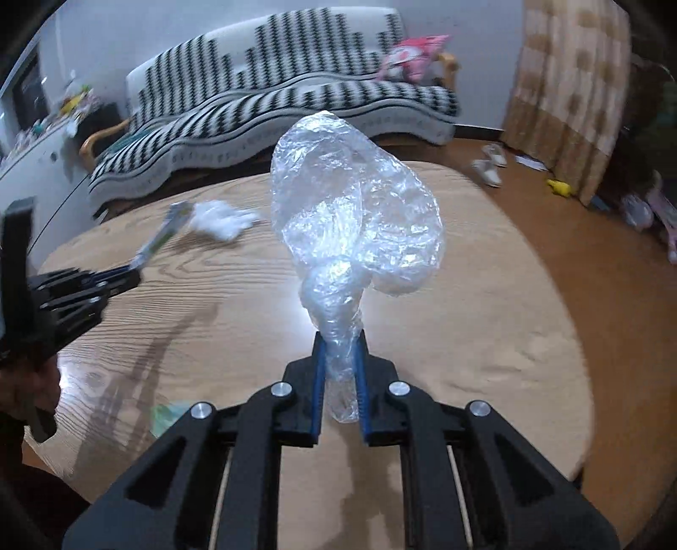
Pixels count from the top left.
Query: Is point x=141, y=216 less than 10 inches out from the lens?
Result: No
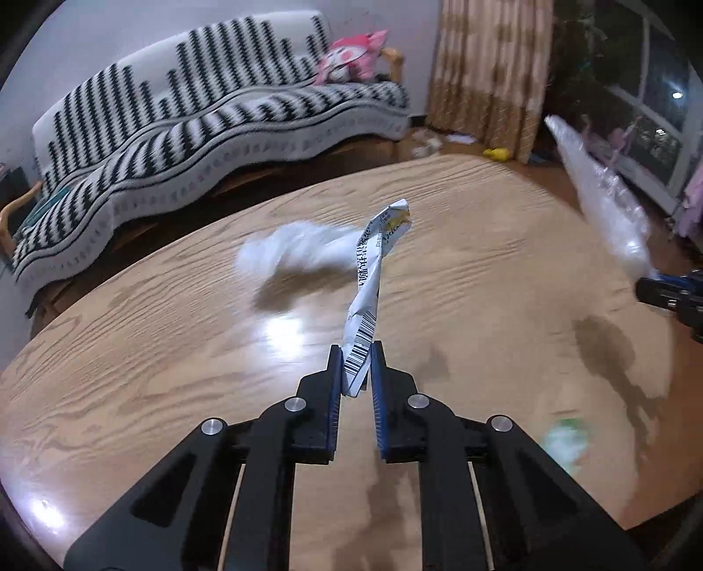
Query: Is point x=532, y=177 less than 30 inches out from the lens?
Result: No
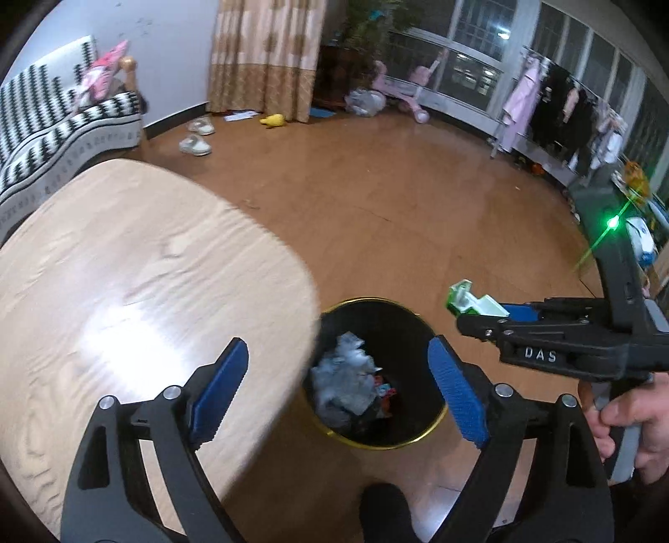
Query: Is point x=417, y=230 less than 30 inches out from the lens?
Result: No
